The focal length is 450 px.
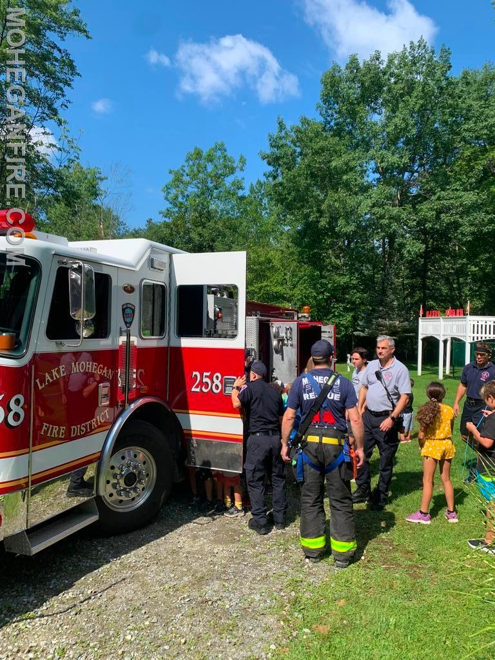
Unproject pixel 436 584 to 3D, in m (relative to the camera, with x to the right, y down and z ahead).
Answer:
(1.50, 2.02, 3.61)

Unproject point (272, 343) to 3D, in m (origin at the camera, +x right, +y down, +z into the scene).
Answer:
(0.37, 0.20, 6.66)

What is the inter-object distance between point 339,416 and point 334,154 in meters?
24.4

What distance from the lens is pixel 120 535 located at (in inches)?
170

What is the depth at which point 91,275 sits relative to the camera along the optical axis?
3.58 m

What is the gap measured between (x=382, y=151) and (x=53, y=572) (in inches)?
1006

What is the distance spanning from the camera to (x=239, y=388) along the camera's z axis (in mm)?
4734

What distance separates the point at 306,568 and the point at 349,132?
28.1 metres

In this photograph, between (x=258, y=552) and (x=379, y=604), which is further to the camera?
(x=258, y=552)

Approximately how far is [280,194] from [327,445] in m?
25.1

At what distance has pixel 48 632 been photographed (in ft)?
9.90

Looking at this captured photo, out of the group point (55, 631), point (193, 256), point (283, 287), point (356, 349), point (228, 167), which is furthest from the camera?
point (228, 167)

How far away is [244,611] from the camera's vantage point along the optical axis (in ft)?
10.8

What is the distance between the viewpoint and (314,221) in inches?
1043

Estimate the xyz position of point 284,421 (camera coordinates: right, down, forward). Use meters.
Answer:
(0.35, 0.85, 4.26)

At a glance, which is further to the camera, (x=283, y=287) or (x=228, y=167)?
(x=228, y=167)

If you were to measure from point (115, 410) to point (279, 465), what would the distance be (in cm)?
174

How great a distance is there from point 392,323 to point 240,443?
23.2 meters

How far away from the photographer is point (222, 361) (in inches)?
192

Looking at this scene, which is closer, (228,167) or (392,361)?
(392,361)

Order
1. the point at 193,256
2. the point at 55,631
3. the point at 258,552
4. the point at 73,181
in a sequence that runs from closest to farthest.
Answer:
the point at 55,631 < the point at 258,552 < the point at 193,256 < the point at 73,181

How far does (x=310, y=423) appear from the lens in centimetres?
409

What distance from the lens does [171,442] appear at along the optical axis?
4.95m
